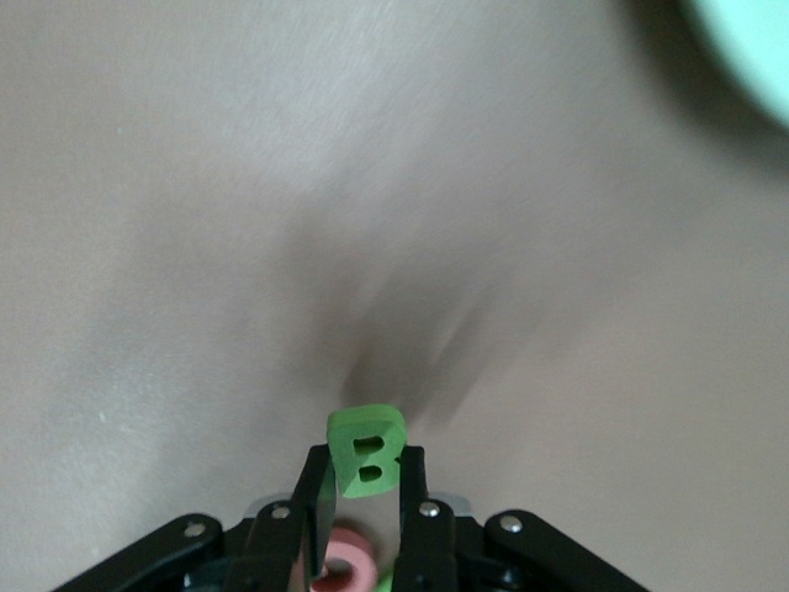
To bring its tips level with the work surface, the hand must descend 17 millimetres.
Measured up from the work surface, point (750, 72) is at 21 millimetres.
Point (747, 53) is 17 millimetres above the work surface.
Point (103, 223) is 0 millimetres above the work surface.
